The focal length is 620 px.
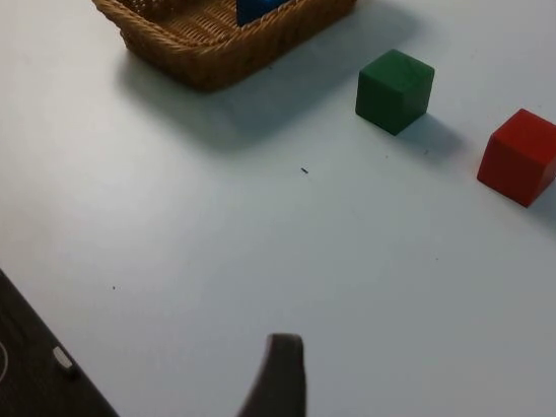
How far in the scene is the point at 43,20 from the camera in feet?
2.367

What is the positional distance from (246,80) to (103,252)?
0.250 metres

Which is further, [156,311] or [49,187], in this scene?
[49,187]

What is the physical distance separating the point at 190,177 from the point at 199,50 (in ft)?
0.378

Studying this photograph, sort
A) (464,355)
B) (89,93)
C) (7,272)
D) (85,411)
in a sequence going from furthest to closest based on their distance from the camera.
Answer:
1. (85,411)
2. (89,93)
3. (7,272)
4. (464,355)

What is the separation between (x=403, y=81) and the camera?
0.557 metres

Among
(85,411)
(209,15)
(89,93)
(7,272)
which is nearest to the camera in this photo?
(7,272)

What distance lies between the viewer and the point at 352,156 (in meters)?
0.567

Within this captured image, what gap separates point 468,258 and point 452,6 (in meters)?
0.373

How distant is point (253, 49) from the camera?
2.021 feet

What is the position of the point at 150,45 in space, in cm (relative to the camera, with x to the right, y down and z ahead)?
(-12.4, -15.9, 60.2)

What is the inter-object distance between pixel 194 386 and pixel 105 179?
0.720ft

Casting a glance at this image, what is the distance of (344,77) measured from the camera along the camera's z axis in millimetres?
648

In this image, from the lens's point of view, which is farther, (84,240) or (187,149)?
(187,149)

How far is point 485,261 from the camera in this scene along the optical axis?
19.23 inches

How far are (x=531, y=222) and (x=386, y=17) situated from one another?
32.2 centimetres

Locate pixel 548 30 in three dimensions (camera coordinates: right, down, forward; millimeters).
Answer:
(299, -197, 701)

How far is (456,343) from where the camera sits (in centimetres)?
44.0

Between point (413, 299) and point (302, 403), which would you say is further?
point (413, 299)

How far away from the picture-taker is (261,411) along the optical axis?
8.8 cm

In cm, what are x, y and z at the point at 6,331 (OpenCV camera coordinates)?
(-60.3, 27.3, 136.7)

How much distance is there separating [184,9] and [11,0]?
0.219 meters

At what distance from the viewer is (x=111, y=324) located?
449 millimetres
